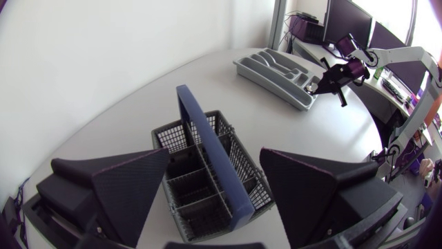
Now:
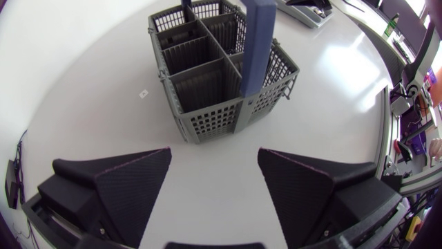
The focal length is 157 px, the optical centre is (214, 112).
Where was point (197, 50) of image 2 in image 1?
[196, 175]
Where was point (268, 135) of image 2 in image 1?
[254, 229]
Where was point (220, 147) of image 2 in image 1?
[215, 240]
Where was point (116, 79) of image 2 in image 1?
hidden
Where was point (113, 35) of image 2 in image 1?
[115, 114]
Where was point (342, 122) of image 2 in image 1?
hidden
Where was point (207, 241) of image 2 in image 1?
out of view
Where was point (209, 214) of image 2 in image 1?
out of view
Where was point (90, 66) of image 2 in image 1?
[95, 145]
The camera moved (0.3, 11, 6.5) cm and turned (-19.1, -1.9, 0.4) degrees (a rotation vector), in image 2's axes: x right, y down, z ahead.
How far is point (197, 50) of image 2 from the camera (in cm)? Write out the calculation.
In image 1: (196, 175)
Lens distortion: too large to triangulate
Depth by eye ≈ 21.3 cm
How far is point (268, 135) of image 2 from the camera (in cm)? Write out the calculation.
In image 1: (254, 229)
Lens distortion: too large to triangulate
Depth by eye ≈ 25.0 cm
